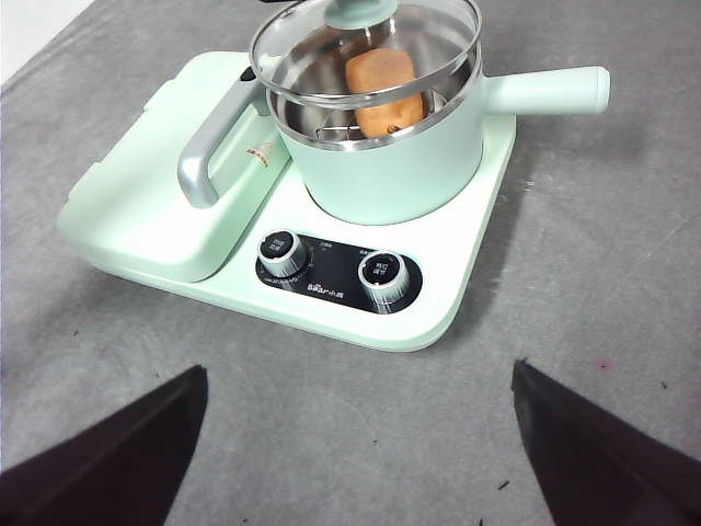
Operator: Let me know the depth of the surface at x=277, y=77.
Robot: The depth is 34.8 cm.
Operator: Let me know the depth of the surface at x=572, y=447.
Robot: The depth is 9.3 cm.
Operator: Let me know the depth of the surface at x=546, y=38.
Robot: The depth is 55.0 cm.
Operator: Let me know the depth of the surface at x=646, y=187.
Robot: The depth is 41.0 cm.
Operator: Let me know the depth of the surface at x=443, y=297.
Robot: The depth is 33.4 cm.
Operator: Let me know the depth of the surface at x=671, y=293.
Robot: The depth is 35.5 cm.
